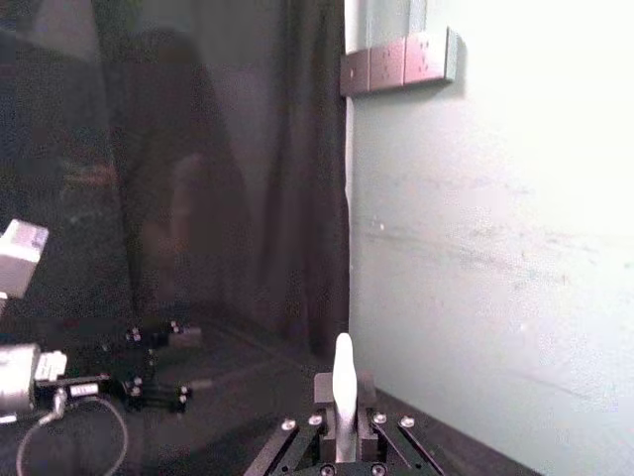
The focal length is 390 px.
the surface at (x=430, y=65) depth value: 28.7 in.
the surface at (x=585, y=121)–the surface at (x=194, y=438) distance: 27.9 in.
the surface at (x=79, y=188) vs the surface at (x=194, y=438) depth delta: 11.1 in.
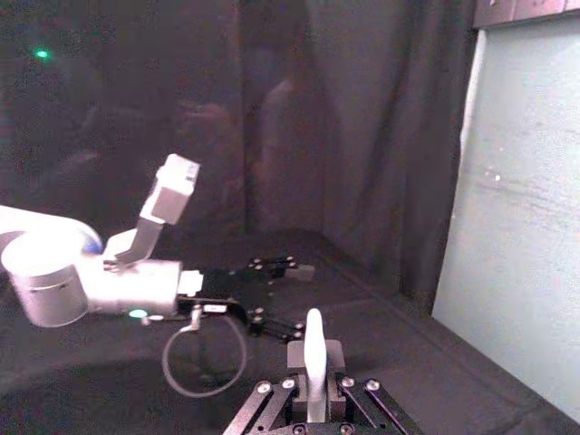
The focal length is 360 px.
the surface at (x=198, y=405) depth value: 14.9 in.
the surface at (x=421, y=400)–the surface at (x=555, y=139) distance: 21.8 in.
